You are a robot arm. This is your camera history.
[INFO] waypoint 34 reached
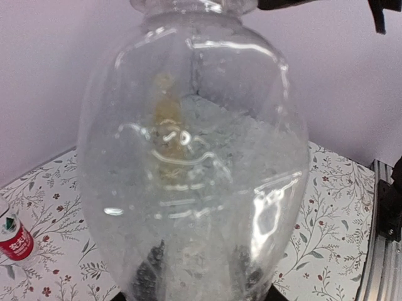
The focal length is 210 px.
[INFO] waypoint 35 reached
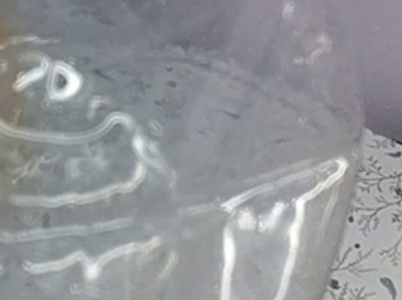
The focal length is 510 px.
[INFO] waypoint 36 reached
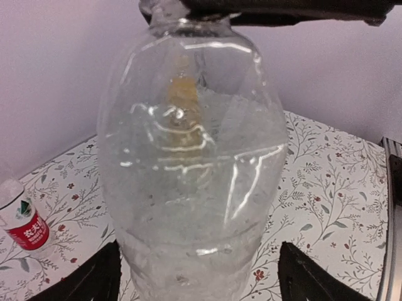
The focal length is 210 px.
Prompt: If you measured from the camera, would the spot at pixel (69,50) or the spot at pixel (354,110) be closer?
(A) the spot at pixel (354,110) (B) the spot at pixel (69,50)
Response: B

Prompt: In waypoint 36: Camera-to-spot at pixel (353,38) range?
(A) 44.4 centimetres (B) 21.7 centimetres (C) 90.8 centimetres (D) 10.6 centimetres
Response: A

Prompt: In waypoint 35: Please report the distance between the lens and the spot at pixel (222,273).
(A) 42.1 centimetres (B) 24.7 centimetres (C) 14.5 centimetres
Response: B

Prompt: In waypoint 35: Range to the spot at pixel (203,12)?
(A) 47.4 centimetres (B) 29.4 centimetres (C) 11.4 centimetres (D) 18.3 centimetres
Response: B

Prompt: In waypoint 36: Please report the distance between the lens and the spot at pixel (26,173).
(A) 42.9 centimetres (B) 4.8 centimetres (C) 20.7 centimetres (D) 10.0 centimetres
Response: A

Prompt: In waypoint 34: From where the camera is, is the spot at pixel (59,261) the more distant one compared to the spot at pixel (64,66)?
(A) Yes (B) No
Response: B

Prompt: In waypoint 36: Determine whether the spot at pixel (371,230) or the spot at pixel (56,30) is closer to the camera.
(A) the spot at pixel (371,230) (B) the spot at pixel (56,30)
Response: A

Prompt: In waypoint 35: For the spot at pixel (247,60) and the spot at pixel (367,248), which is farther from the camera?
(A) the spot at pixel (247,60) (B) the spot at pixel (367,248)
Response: B

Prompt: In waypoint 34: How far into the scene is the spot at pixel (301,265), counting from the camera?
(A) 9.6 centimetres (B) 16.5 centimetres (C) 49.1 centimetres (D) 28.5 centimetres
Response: D

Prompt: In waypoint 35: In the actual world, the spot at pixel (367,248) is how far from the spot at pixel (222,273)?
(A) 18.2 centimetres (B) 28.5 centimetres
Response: B

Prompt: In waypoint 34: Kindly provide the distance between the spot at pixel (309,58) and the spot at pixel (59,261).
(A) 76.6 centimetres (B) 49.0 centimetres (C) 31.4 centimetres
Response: A

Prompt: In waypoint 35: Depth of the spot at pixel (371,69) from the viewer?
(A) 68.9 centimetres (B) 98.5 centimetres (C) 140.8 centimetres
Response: A

